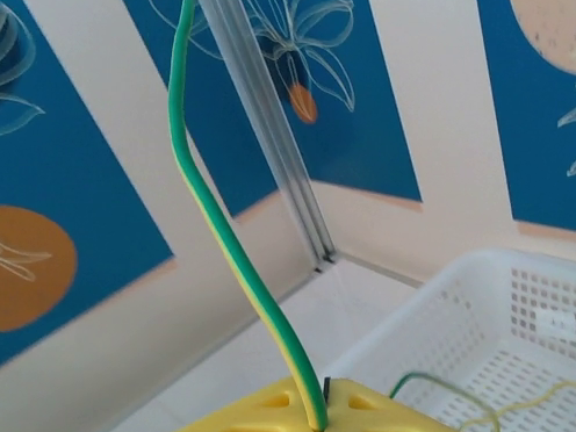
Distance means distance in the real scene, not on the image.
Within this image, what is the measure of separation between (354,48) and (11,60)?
1.314 feet

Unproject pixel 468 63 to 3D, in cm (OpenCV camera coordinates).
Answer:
(16.4, -13.8, 41.1)

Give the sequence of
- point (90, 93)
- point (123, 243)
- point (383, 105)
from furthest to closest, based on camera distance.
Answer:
point (123, 243) > point (90, 93) > point (383, 105)

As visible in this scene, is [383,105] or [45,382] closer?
[383,105]

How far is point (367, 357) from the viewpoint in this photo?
41.0 cm

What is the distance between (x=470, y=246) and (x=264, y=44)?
0.401 m

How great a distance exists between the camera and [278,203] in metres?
0.785

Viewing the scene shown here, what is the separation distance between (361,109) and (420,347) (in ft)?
0.964

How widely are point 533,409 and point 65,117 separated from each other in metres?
0.622

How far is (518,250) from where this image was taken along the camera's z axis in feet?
1.502

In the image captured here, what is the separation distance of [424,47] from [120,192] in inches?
17.18

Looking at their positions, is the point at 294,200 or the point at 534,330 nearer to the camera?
the point at 534,330

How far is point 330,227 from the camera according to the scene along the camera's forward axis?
2.608ft

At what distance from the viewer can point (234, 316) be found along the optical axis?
0.775 m

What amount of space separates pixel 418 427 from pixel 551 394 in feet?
1.383

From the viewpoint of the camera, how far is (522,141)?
1.327 ft

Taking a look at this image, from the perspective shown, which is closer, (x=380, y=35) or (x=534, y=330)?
(x=534, y=330)

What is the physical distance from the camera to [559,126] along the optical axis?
370 millimetres

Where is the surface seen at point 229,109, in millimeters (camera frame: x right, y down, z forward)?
(-88, -161, 711)

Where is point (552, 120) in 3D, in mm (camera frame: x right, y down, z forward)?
(221, -80, 372)

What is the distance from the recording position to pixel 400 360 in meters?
0.425

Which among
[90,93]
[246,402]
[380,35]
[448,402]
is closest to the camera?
[246,402]

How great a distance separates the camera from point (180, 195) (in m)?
0.693
